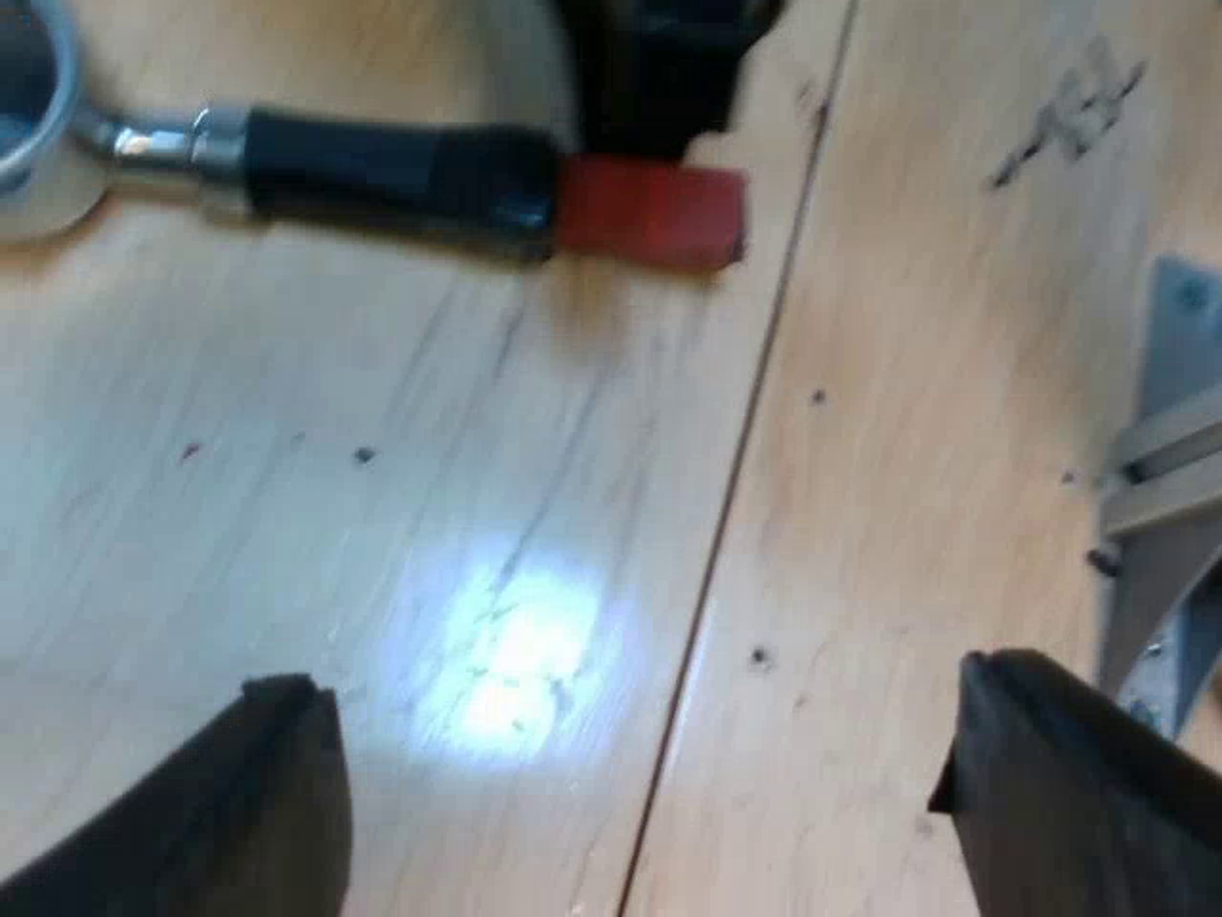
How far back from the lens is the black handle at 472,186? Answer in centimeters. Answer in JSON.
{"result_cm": 27.3}
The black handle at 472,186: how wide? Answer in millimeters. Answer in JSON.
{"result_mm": 24}
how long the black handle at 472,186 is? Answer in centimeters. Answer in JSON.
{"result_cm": 7.2}
